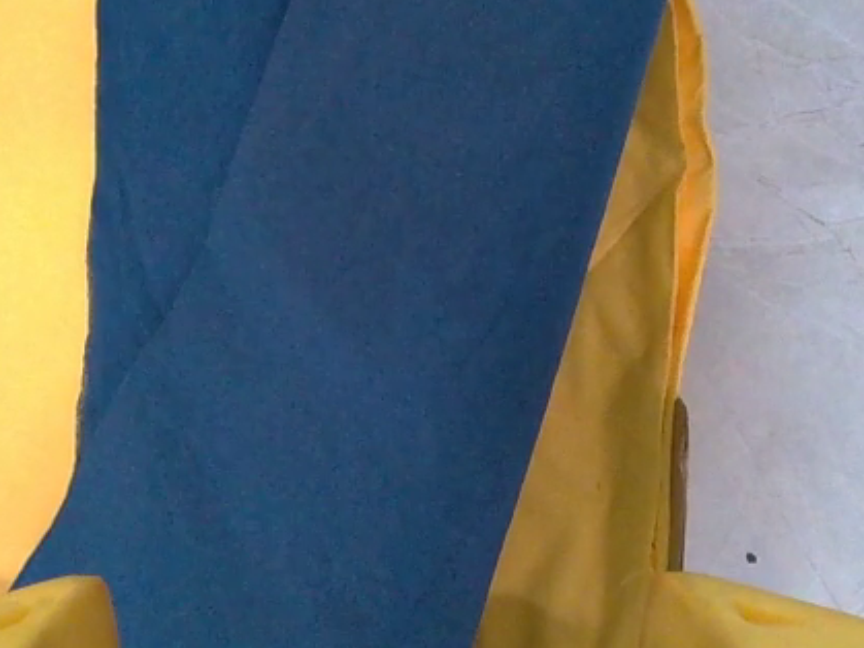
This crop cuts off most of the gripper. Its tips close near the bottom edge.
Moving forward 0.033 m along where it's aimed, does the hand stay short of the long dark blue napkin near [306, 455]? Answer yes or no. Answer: yes
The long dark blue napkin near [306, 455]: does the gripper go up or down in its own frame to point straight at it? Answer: down
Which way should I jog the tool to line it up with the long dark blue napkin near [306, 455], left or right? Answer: left
